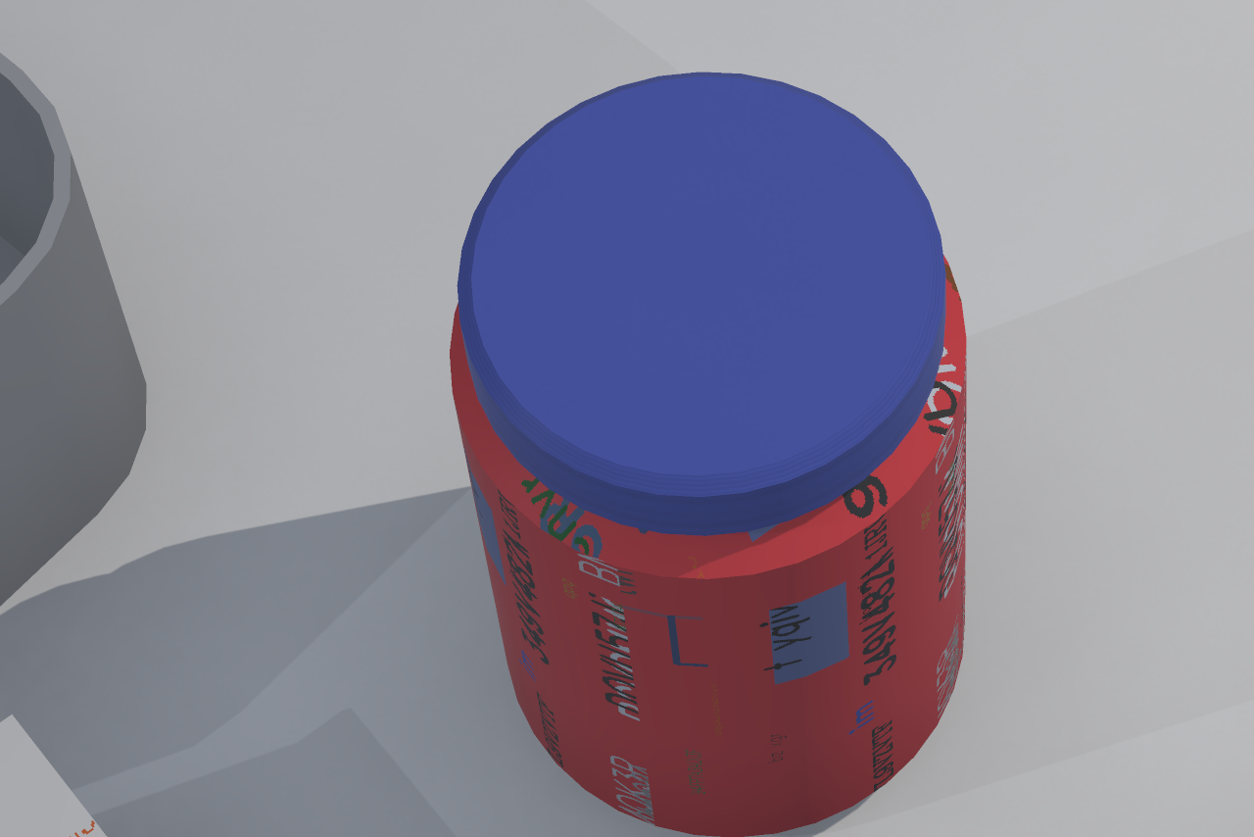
Find the distance between the jar at [717, 449] and the spot at pixel [570, 232]. Reply in plain English.
Answer:
A straight line from the jar at [717, 449] to the spot at pixel [570, 232] would be 1.5 inches long.
Would the spot at pixel [1161, 767] be more than 17 inches from the camera in this shot? Reply YES or NO.
Answer:
YES
How far from the camera would you say the jar at [717, 449] is? Reply in plain English.
Answer:
The camera's distance to the jar at [717, 449] comes out to 22.8 inches.
camera to the spot at pixel [605, 488] distance pls
Reply in plain English.
Answer:
The camera is separated from the spot at pixel [605, 488] by 23.0 inches.
The spot at pixel [570, 232] closer than 48 inches to the lens? Reply YES or NO.
Answer:
YES
What's the camera depth reading for the spot at pixel [457, 453]? Reply in plain English.
Answer:
The distance between the lens and the spot at pixel [457, 453] is 27.9 inches.
